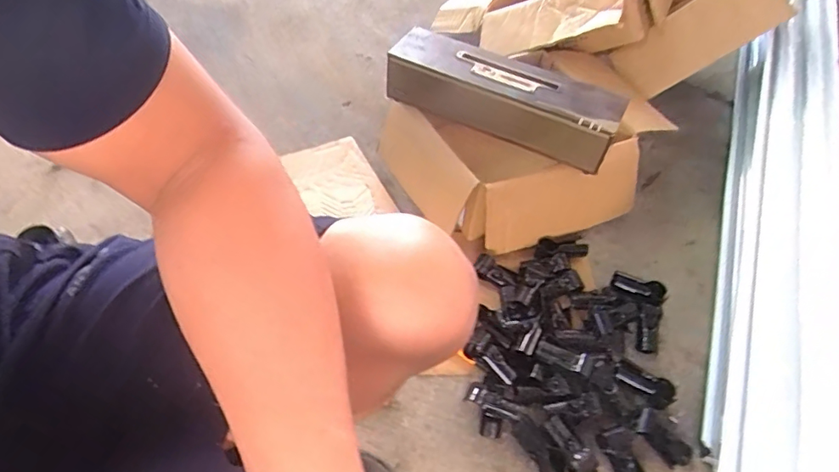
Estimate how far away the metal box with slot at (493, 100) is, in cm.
81.2
